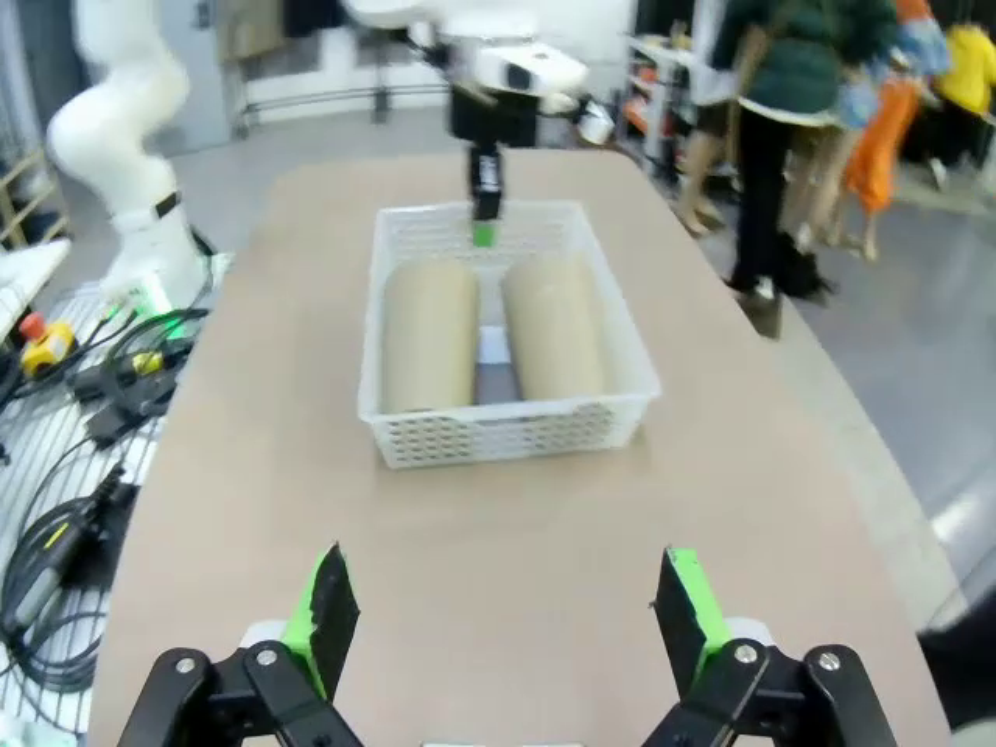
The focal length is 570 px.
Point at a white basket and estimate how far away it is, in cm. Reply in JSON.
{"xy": [582, 424], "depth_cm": 40.4}
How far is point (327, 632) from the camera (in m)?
0.11
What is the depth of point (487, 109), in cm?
44.8
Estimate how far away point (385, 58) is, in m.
3.33
